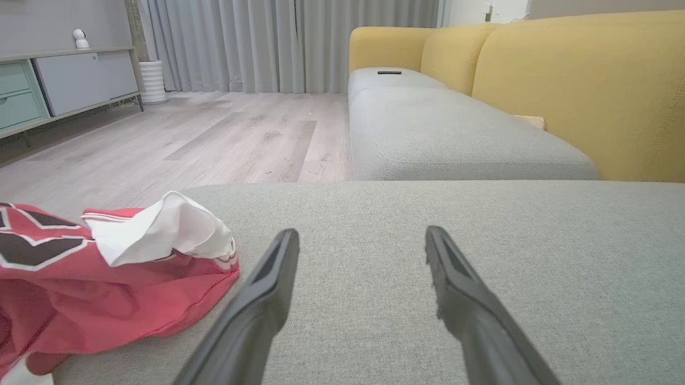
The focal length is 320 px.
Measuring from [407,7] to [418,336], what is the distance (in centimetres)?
392.7

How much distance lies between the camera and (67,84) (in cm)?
201.0

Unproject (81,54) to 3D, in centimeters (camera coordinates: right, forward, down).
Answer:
(-167.0, 211.9, -88.9)

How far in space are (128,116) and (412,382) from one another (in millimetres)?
3135

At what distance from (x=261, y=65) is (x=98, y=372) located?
389.9 cm

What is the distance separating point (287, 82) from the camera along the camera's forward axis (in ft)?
12.50

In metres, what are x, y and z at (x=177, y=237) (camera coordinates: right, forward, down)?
(-0.123, 0.244, 0.034)

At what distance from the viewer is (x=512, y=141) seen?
0.78 meters

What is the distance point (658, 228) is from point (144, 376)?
1.791 feet

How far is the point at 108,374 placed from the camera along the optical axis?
0.22m

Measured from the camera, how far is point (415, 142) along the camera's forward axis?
78.4 centimetres

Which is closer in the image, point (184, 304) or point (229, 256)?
point (184, 304)

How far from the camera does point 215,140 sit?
81.16 inches

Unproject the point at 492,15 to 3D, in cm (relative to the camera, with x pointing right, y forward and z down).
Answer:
(100.3, 212.6, -119.1)

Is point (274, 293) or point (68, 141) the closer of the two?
point (274, 293)

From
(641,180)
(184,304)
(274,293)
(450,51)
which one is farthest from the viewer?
(450,51)

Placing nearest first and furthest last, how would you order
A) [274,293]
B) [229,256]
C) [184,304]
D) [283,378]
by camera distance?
[274,293], [283,378], [184,304], [229,256]

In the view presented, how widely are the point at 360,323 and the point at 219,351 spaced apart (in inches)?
8.11

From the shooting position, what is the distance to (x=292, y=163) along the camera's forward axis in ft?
5.48

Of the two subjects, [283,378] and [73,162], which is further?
[73,162]

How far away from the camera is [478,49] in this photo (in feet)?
5.41

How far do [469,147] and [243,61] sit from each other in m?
3.52

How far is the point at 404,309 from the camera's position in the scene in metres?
0.26
